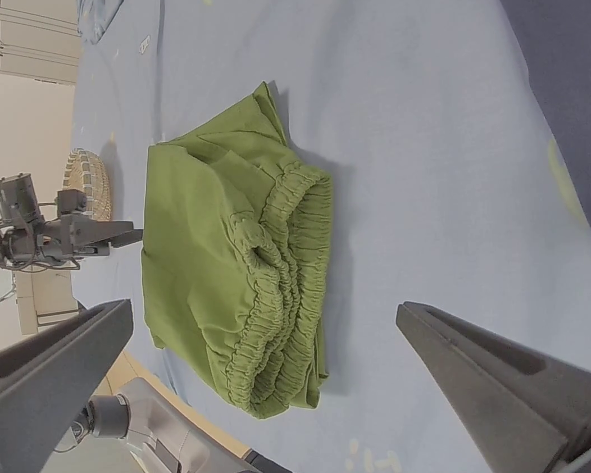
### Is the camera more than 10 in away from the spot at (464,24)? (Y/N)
N

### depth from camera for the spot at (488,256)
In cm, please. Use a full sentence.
The distance from the camera to the spot at (488,256) is 15.1 cm.

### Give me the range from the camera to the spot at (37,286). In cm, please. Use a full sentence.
From the viewpoint of this photo, the spot at (37,286) is 247.3 cm away.

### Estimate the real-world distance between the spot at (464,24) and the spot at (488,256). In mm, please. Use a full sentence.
From the spot at (464,24) to the spot at (488,256) it is 134 mm.

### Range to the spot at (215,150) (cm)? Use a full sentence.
Along the camera's viewing axis, the spot at (215,150) is 25.5 cm out.

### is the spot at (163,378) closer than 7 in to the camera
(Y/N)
N

